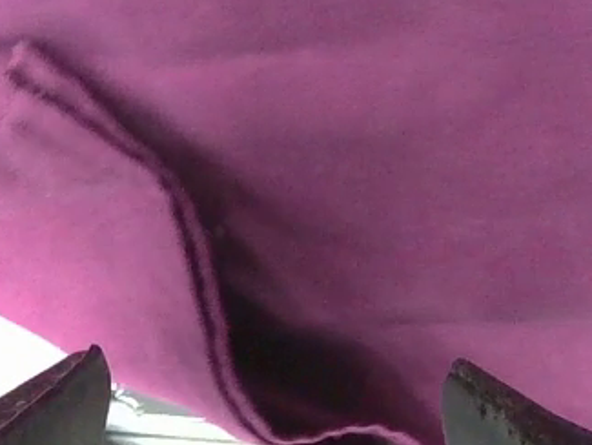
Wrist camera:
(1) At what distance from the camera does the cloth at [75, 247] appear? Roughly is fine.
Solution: 16 cm
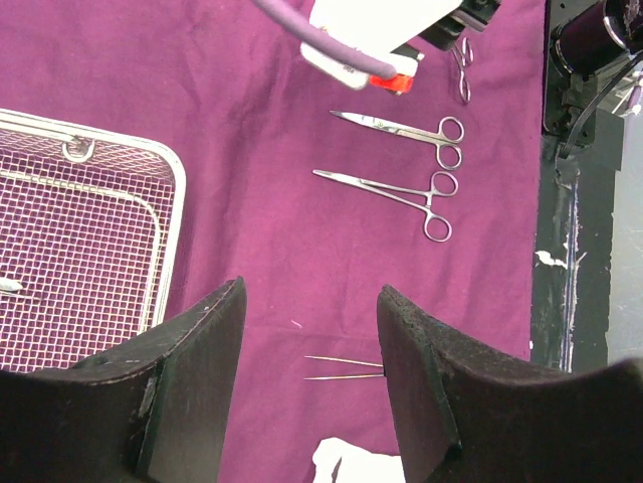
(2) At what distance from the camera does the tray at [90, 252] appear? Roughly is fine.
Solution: 28 cm
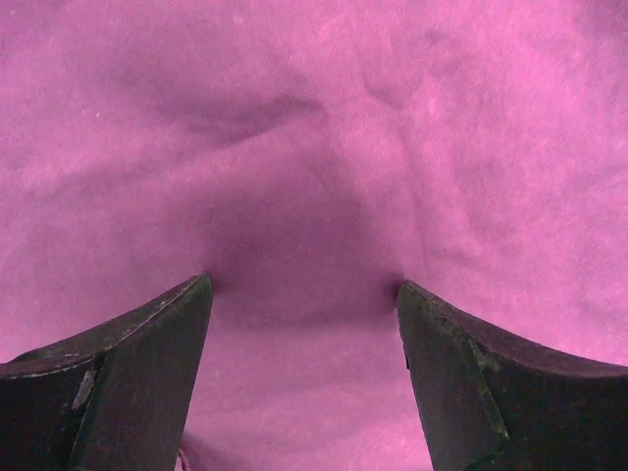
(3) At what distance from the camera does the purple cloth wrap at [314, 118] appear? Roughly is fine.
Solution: 12 cm
